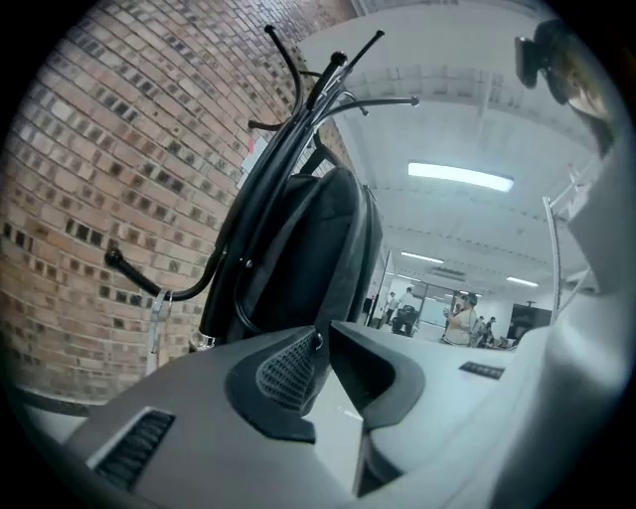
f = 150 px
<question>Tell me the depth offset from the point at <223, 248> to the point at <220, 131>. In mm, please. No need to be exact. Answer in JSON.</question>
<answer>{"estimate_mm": 310}</answer>
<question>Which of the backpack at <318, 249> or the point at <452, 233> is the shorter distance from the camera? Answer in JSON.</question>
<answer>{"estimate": "backpack at <318, 249>"}</answer>
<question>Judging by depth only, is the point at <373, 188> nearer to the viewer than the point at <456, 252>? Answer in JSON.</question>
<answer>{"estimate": true}</answer>
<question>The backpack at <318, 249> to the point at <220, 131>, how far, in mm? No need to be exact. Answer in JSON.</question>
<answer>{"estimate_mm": 743}</answer>
